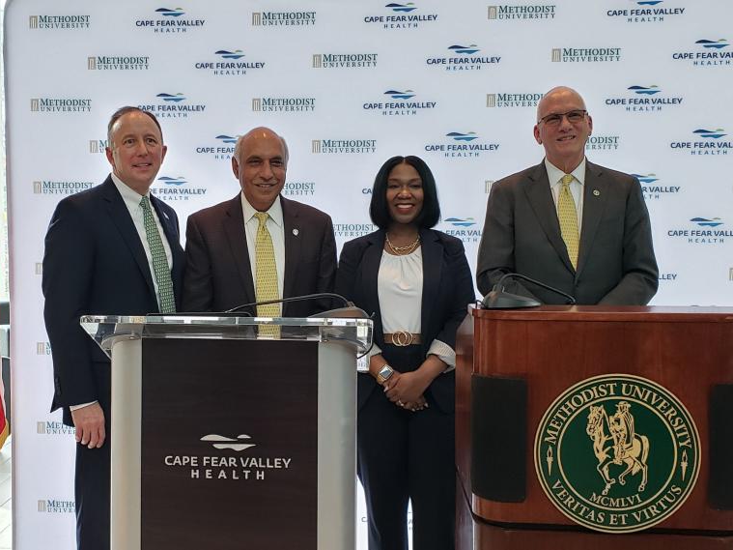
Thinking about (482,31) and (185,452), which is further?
(482,31)

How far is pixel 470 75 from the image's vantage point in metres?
3.21

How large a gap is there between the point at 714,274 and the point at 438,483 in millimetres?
1812

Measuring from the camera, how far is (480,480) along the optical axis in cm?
121

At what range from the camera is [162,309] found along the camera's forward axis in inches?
88.6

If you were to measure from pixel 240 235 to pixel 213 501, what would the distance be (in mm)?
1318

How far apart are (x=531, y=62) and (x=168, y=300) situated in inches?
78.3

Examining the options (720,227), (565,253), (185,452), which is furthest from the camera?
(720,227)

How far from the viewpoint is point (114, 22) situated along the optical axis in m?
3.25

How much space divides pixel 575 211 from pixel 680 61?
4.74ft

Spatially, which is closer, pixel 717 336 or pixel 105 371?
pixel 717 336

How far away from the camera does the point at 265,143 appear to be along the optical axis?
2.35 m

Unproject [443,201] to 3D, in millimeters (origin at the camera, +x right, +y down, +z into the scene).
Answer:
(364, -346, 3274)

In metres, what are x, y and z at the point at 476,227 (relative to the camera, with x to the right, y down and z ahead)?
(0.52, -0.22, 3.28)

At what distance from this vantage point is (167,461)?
1.13 m

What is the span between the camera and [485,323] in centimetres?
120

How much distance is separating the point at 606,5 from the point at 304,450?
2.78 meters

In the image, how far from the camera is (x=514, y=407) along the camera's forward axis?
3.84 feet

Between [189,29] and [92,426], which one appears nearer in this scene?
[92,426]

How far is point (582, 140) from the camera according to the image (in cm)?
220

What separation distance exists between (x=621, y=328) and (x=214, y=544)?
754mm

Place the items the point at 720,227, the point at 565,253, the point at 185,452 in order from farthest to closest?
1. the point at 720,227
2. the point at 565,253
3. the point at 185,452

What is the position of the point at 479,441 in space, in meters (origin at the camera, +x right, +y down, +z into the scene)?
(0.20, 0.29, 1.21)
